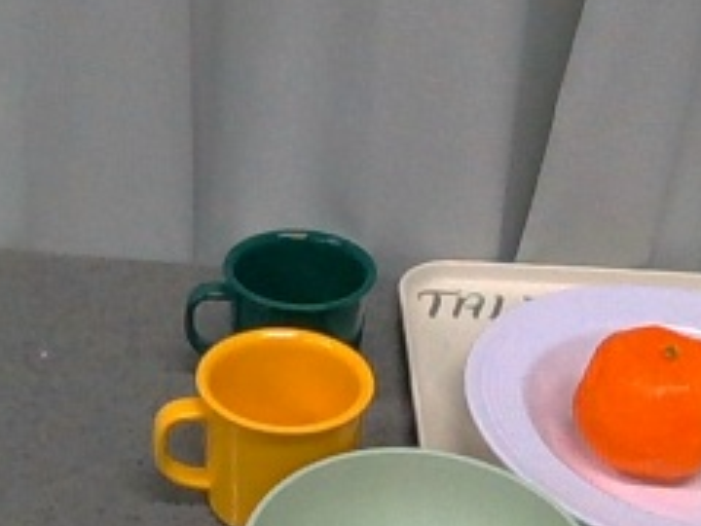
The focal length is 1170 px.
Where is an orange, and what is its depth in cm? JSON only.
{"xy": [658, 393], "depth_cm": 52.8}
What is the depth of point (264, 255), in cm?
60.7
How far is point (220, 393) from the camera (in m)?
0.51
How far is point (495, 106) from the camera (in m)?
0.65
